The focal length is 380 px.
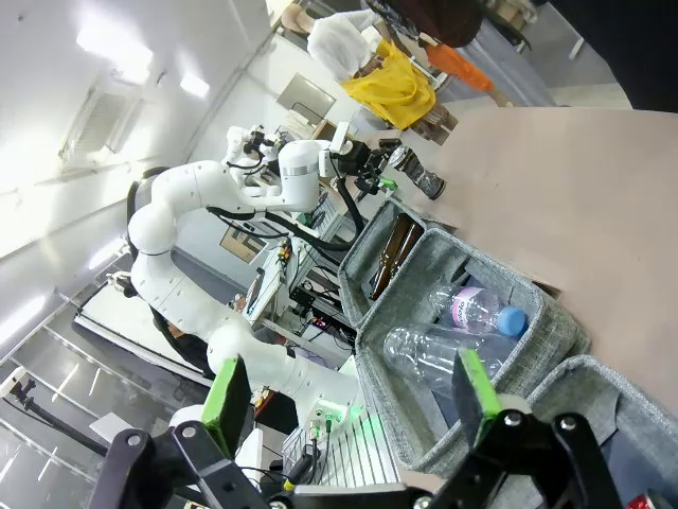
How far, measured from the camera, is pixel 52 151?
2.137 meters

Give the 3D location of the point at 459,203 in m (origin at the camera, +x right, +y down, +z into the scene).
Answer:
(0.237, -0.120, 0.737)

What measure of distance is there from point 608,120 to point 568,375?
41.3cm

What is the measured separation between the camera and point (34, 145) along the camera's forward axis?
1.903 m

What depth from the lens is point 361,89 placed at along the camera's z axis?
2.201 metres

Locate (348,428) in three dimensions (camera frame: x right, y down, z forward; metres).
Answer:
(0.019, 0.414, 0.904)

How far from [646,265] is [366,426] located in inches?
28.17

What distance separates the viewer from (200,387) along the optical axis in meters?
3.692

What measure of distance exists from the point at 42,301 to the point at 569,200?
400.6cm

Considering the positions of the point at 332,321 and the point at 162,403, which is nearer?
the point at 332,321

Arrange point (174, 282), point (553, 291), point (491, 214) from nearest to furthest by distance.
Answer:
point (553, 291) < point (491, 214) < point (174, 282)

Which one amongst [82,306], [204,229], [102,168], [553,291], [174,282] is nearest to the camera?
[553,291]

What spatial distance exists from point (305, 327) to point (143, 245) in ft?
6.269

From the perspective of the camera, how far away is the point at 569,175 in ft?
1.565

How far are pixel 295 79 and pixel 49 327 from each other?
4716 mm

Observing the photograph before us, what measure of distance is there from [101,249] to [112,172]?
1043 mm

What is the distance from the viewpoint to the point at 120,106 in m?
2.652

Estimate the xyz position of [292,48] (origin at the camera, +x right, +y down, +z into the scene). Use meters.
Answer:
(-0.726, -3.295, 5.255)

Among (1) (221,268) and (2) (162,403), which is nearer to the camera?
(2) (162,403)

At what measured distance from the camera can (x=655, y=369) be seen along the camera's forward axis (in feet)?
0.807

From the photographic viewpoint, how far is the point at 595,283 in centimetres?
35.7

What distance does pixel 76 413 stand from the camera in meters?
2.539

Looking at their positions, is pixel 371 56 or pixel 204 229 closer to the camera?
pixel 371 56
